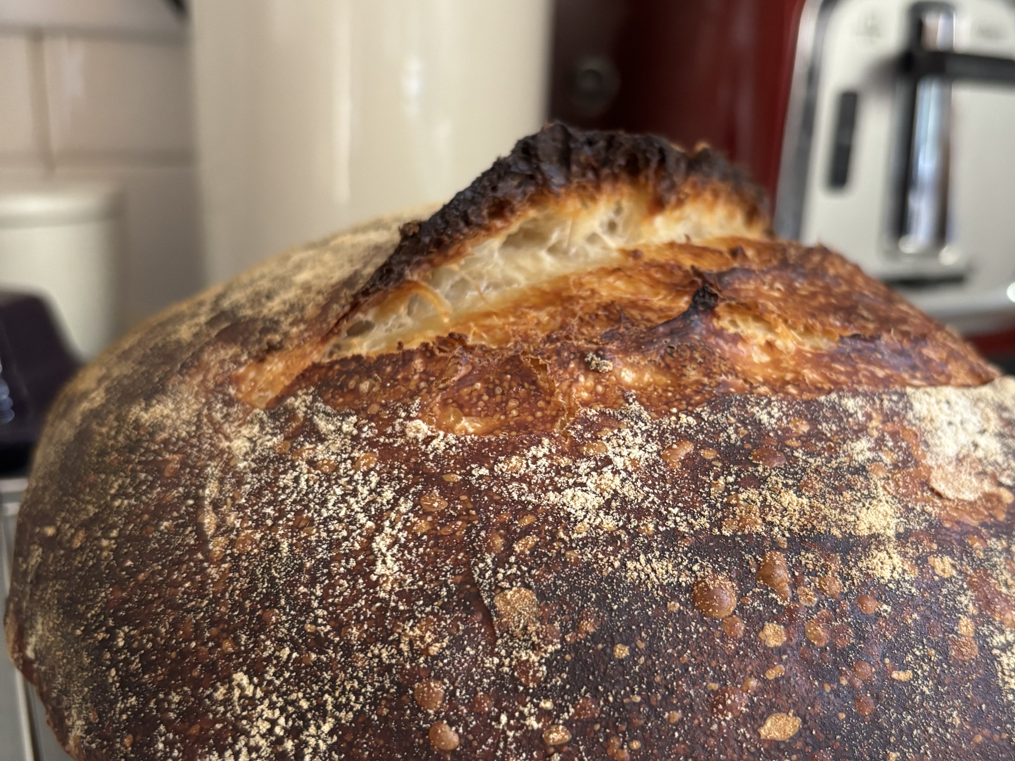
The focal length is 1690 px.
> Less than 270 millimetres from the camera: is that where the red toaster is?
no
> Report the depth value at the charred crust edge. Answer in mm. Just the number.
438
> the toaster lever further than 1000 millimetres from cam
no
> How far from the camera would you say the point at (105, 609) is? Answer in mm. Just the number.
404
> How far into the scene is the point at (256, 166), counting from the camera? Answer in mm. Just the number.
600
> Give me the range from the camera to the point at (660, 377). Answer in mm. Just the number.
417
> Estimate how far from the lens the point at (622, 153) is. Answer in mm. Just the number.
450
